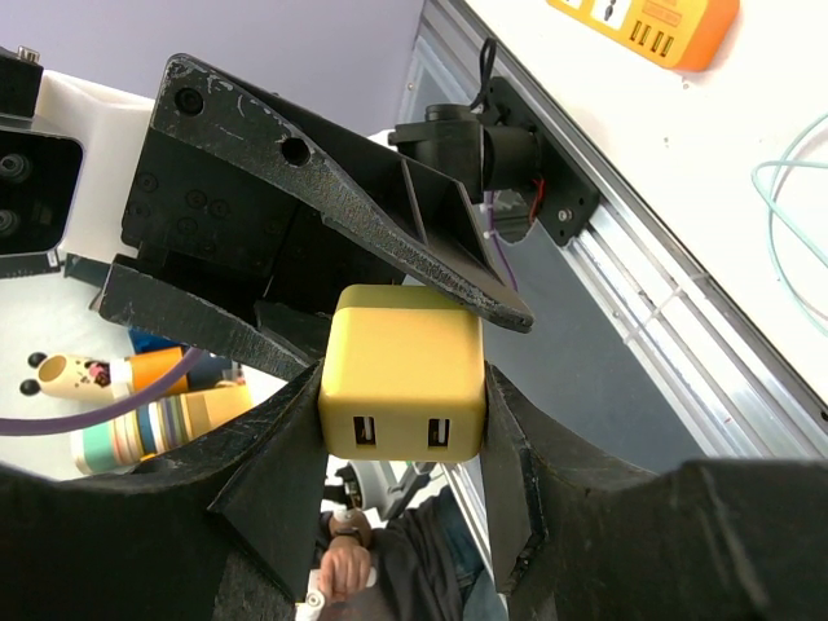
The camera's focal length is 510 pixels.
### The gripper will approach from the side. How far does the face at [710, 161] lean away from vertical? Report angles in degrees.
90°

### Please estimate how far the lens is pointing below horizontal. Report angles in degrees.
24°

